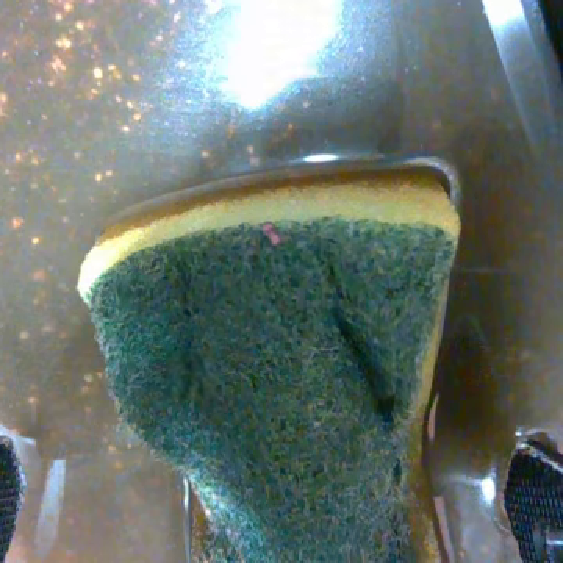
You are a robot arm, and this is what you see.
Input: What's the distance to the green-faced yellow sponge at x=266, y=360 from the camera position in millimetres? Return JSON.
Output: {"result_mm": 74}
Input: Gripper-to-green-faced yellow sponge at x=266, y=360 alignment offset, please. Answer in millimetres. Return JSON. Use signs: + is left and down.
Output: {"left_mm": -1, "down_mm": -29}
